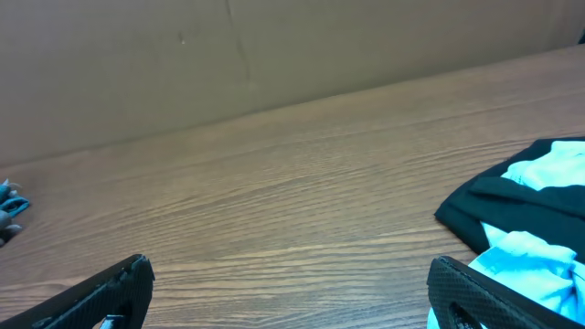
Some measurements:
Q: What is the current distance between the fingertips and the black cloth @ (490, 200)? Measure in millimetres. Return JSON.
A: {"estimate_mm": 265}
